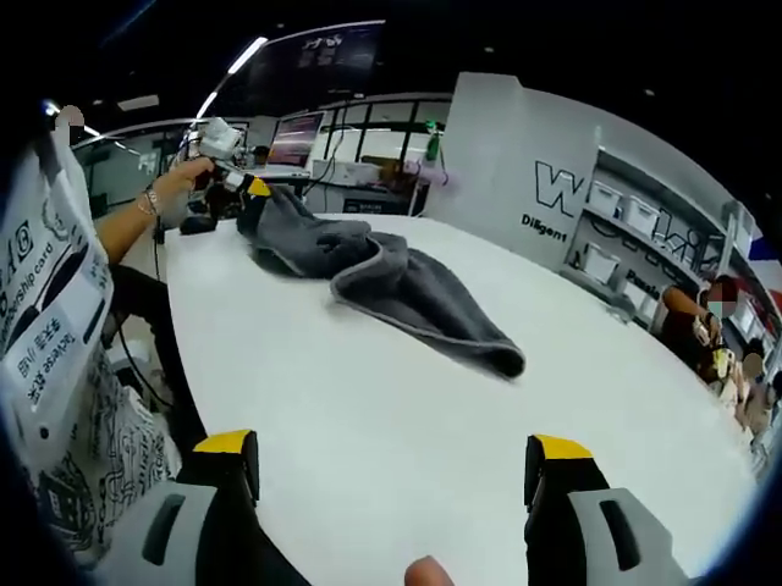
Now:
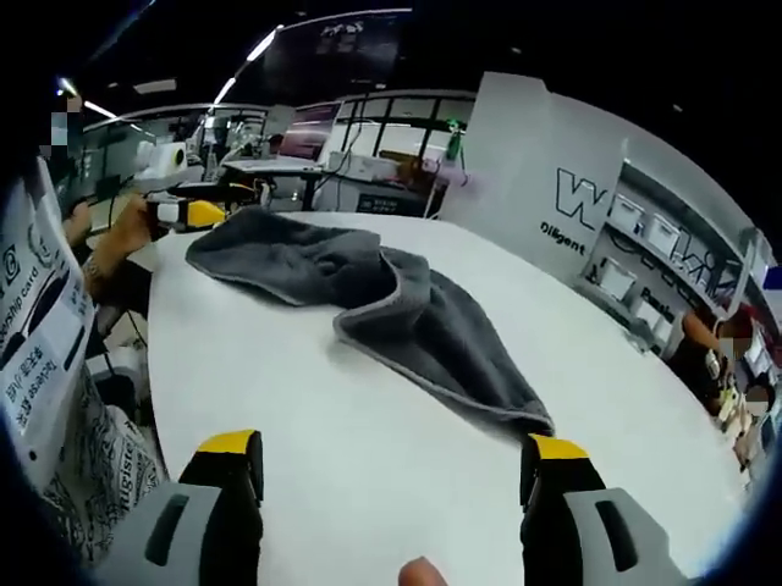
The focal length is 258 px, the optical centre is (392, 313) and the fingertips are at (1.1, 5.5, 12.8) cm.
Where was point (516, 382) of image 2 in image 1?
[488, 328]
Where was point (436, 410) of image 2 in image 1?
[419, 349]
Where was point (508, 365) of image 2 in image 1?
[481, 316]
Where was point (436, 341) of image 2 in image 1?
[416, 298]
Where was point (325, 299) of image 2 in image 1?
[324, 273]
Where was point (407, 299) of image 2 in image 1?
[387, 263]
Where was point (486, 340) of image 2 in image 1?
[460, 297]
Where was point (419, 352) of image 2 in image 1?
[403, 307]
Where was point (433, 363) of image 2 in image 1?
[414, 314]
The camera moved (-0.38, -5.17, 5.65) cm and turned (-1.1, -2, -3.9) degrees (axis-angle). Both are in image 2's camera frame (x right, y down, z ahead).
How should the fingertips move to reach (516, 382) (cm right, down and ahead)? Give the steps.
Match in image 1: (488, 328)
Lens distortion: too large to triangulate
Depth ≈ 23.6 cm
Right of the camera ≈ 12.7 cm
Down from the camera ≈ 7.1 cm
Offset = (right, down, depth) − fingertips = (12.7, 7.1, 23.6) − (1.1, 5.5, 12.8) = (11.6, 1.6, 10.8) cm
Is that point where the fingertips would close? no
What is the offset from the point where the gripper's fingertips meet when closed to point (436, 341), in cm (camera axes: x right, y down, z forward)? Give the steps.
Match in image 1: (416, 298)
Lens distortion: small
Without the rotation = (416, 298) rotated by (1.1, 2, 3.9) degrees = (426, 295)
Parallax in y = 295 − 341 = -46 px
Pixels from centre = 295 − 313 = -18 px
Depth = (focal length × move down − pixels from centre × move ahead) / parallax = (258 × (-5.17) − (-18) × 5.65) / (-46) = (-1333.86 − (-101.7)) / (-46) = -1232.16 / (-46) = 26.8 cm
Right of the camera = (x − centre x) × depth / focal length = (436 − 392) × 26.8 / 258 = 4.6 cm
Down from the camera = (y − centre y) × depth / focal length = (341 − 313) × 26.8 / 258 = 2.9 cm
Offset = (right, down, depth) − fingertips = (4.6, 2.9, 26.8) − (1.1, 5.5, 12.8) = (3.5, -2.6, 14.0) cm
Is that point where the fingertips would close? no
